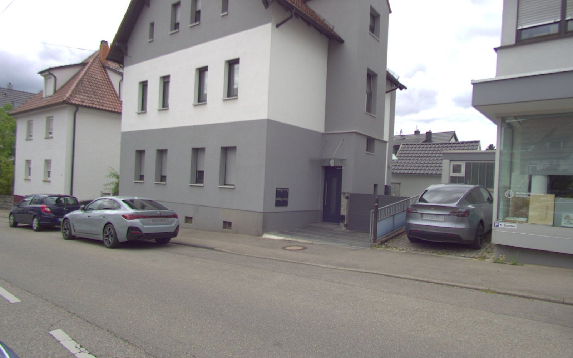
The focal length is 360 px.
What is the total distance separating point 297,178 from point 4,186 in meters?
28.1

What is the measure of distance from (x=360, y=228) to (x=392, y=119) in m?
10.3

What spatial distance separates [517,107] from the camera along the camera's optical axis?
25.2ft

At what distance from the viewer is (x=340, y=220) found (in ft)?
48.4

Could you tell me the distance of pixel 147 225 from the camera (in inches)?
389

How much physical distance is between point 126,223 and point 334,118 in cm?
901

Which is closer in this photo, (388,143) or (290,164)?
(290,164)

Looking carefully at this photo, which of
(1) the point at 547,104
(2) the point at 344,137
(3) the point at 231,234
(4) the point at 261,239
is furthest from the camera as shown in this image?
(2) the point at 344,137

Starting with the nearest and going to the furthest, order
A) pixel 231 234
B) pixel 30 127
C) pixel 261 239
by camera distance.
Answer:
pixel 261 239 < pixel 231 234 < pixel 30 127

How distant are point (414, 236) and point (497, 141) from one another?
3132 mm

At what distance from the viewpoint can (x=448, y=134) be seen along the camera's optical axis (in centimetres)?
4966

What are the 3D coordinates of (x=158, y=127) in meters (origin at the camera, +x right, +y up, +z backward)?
(-5.78, 2.27, -16.25)

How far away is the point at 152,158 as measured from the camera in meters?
16.5

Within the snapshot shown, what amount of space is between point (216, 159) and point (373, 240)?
6560 millimetres

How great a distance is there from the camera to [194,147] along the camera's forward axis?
48.2ft

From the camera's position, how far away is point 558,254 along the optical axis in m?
7.56

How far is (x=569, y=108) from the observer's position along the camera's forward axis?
7.28 metres

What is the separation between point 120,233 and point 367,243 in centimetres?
729

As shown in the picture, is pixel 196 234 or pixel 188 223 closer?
pixel 196 234

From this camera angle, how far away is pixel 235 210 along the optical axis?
13070mm

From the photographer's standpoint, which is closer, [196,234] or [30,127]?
[196,234]

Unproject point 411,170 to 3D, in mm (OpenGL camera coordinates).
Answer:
(8286, 574, -23520)

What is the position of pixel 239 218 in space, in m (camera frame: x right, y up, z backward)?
(-1.70, -1.39, -12.93)
